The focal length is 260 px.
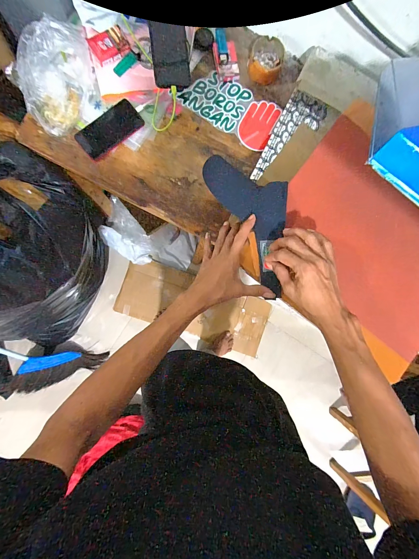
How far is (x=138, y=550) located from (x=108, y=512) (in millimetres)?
54

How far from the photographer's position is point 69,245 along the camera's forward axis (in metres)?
0.726

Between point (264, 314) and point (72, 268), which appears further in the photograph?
point (264, 314)

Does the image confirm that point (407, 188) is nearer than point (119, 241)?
Yes

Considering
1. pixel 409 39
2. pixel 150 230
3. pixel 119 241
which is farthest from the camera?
pixel 119 241

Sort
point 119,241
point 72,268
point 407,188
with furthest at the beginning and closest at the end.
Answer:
point 119,241 > point 72,268 > point 407,188

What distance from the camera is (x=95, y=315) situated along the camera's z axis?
4.305ft

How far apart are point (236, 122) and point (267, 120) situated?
0.079 meters

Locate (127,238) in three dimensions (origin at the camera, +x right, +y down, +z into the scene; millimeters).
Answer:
(-382, -189, 1202)

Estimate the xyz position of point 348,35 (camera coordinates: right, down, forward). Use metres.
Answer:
(0.333, -0.583, 0.616)

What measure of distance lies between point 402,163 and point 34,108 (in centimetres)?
70.5

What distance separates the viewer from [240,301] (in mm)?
1331

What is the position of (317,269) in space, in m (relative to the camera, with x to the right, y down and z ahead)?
(0.148, -0.014, 0.354)

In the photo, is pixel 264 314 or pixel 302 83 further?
pixel 264 314

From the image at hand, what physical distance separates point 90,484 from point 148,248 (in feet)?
3.563

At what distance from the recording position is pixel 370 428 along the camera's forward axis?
1.029ft

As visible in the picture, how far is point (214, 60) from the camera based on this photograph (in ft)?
2.125

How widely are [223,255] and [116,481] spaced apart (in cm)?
35.0

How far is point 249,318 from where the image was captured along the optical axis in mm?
1347

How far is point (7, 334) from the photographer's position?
34.74 inches

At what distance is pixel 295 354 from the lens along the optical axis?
52.52 inches

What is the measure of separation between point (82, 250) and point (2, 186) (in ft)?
0.852

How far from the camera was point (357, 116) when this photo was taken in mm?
477
